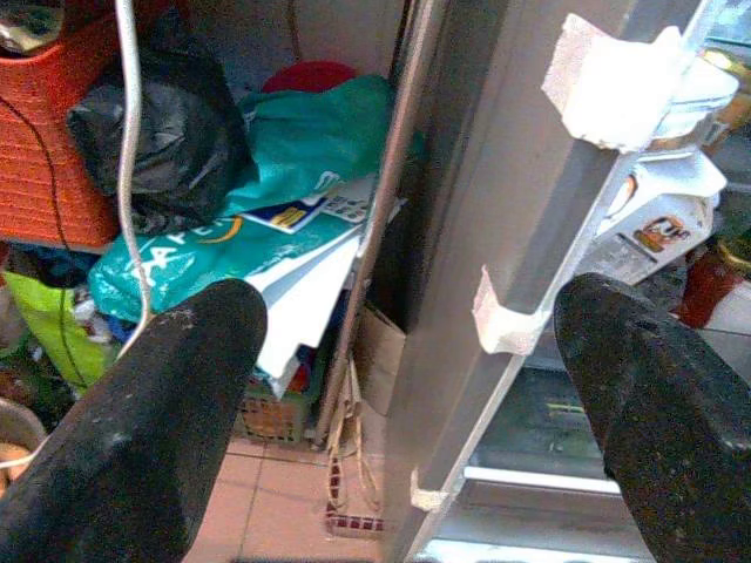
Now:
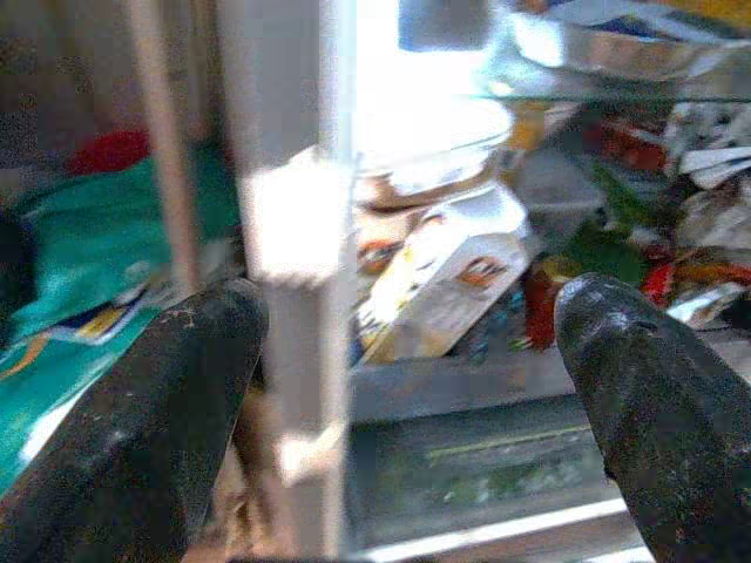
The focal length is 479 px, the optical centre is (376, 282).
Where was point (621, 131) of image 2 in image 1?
out of view
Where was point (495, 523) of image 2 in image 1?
[605, 481]
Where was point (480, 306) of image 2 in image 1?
[646, 268]
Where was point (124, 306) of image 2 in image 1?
[306, 209]
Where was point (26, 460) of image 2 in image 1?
hidden
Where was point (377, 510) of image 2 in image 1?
[494, 440]
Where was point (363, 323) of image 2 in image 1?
hidden
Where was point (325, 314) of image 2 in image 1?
[589, 200]
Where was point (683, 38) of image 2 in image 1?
out of view
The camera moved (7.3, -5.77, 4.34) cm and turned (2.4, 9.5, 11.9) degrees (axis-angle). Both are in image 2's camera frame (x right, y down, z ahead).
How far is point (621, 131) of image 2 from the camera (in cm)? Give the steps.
Same point in image 1: out of view, so can't triangulate
Estimated depth ~ 52.8 cm
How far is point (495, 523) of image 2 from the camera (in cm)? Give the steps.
Same point in image 1: (605, 481)
Lens distortion: small
Corrected for the turn = (605, 481) rotated by (-2.4, -9.5, -11.9) degrees = (552, 449)
Shift in y = 449 - 523 = -74 px
Pixels from centre = 449 - 282 = 167 px
Depth = (focal length * move down - pixels from centre * move ahead) / shift = (479 * (-5.77) - 167 * 4.34) / (-74) = (-2763.83 - 724.78) / (-74) = -3488.61 / (-74) = 47.1 cm
